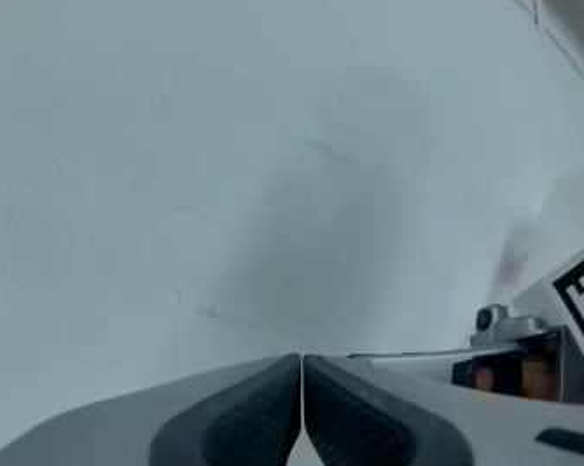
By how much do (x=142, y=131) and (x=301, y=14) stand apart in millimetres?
373

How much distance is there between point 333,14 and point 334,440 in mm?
637

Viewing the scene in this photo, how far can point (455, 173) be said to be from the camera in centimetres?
47.3

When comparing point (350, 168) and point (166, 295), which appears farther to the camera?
point (350, 168)

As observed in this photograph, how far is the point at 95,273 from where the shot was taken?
1.102ft

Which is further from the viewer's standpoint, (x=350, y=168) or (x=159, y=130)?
(x=350, y=168)

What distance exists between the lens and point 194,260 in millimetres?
371

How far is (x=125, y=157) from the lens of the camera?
35.2 cm

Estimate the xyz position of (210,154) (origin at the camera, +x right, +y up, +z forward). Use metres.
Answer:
(-0.124, 0.120, 0.383)

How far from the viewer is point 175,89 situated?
1.219 ft

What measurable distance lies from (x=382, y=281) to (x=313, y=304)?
0.124 m

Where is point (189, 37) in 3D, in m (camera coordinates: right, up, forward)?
(-0.176, 0.339, 0.377)

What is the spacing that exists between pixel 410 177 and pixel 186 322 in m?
0.446

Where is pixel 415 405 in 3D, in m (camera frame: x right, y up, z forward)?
(0.035, -0.050, 0.064)

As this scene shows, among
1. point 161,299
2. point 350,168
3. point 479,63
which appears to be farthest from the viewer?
point 479,63

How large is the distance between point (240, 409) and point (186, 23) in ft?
1.806

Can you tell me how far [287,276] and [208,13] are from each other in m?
0.490

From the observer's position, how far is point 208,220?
379 millimetres

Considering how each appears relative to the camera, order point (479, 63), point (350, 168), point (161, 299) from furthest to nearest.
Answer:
point (479, 63) > point (350, 168) > point (161, 299)

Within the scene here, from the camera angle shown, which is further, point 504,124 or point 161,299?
point 504,124

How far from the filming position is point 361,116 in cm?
43.7

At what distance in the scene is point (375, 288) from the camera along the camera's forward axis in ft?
1.391

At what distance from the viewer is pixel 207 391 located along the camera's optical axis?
0.247 feet
